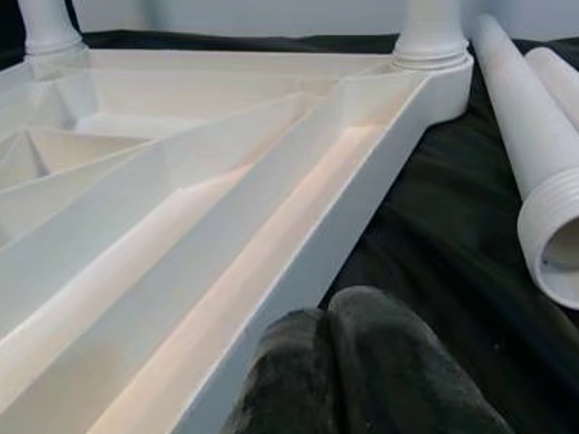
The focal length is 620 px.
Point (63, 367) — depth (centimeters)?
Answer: Around 18.8cm.
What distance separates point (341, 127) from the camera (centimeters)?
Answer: About 38.1cm from the camera.
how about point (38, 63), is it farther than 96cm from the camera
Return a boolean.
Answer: False
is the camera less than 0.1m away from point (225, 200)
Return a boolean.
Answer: False
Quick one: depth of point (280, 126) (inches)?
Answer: It's 15.2in away.
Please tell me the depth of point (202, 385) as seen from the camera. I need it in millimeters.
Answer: I'd say 168mm.
